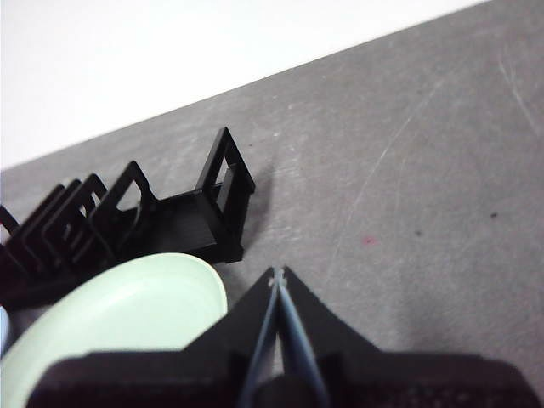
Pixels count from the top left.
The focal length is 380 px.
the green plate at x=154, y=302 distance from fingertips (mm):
223
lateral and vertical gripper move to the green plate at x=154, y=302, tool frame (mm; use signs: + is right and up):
[-104, -122]
